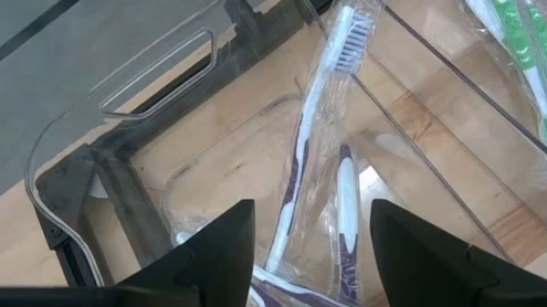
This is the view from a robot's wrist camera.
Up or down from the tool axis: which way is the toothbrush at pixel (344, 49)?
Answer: up
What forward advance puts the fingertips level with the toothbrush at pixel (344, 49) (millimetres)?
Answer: roughly 73 mm
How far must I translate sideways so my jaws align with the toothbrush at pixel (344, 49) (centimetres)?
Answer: 1.6 cm to the right
